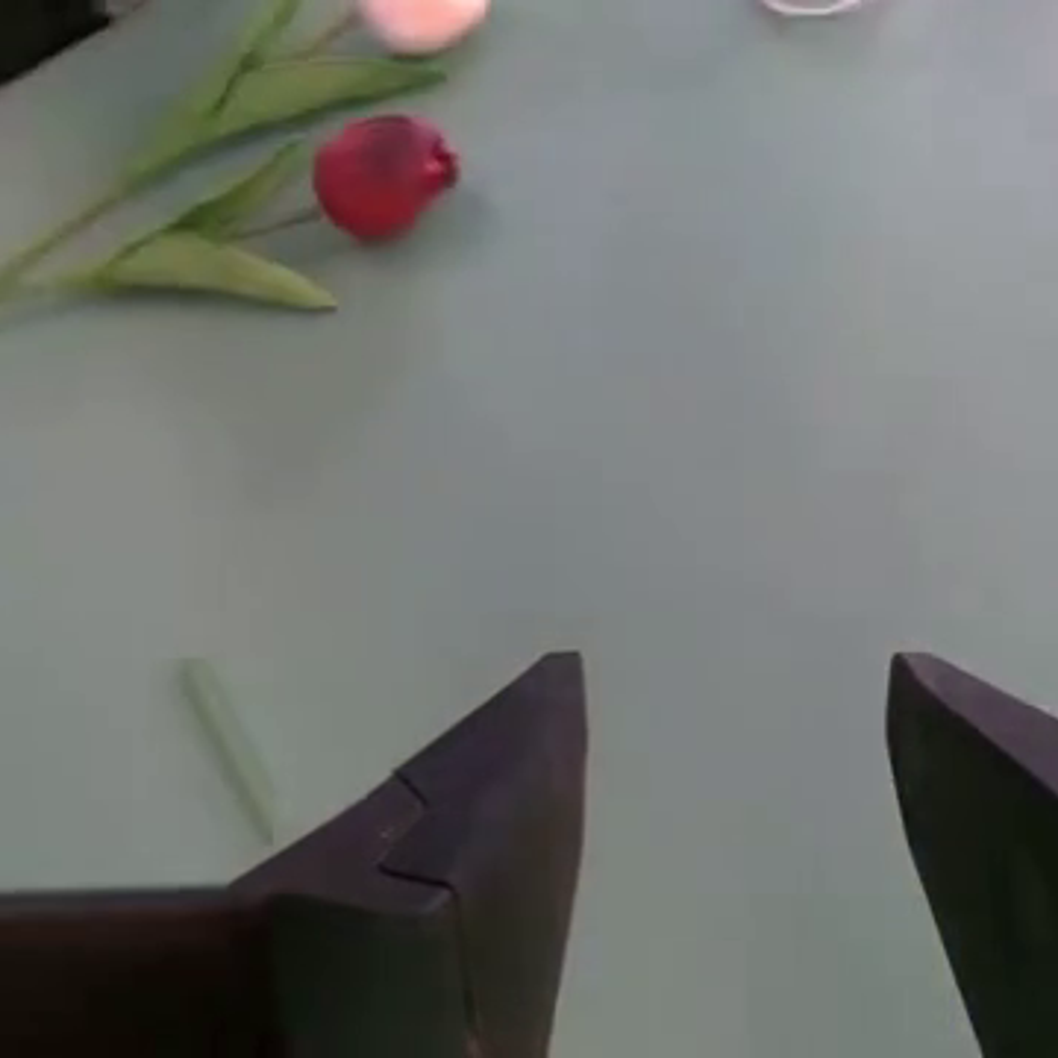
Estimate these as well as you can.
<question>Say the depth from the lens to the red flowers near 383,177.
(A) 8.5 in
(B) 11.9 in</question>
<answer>B</answer>
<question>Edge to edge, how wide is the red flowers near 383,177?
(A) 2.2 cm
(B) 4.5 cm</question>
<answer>B</answer>
